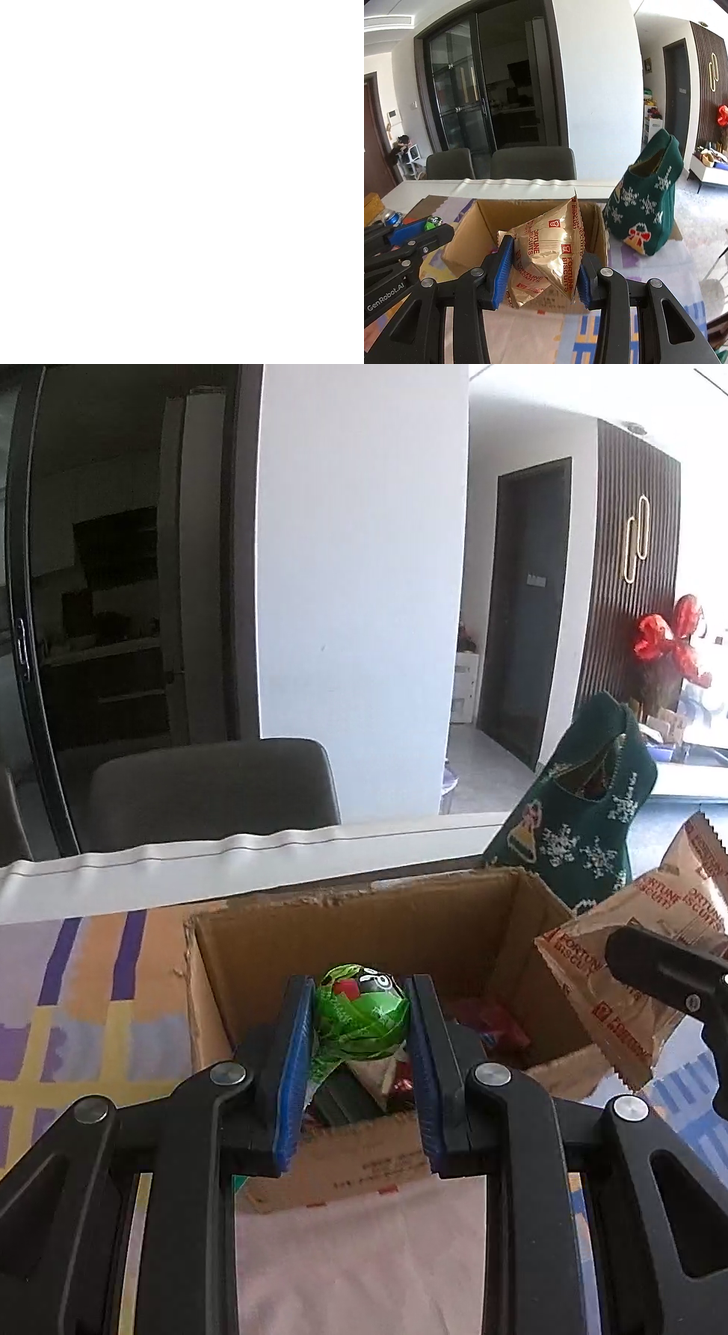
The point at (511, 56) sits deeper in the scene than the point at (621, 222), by 93.5 inches.
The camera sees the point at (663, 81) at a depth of 90.2 inches.
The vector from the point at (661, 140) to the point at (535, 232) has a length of 12.7 inches.
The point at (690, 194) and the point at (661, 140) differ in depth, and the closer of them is the point at (661, 140).
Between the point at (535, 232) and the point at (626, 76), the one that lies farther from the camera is the point at (626, 76).
